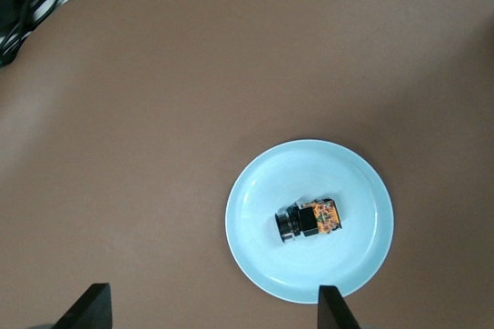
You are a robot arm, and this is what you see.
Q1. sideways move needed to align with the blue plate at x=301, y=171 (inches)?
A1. Right by 3.3 inches

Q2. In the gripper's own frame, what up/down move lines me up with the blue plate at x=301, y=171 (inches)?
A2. Up by 1.6 inches

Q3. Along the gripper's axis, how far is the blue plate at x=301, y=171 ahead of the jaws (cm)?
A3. 24.2 centimeters

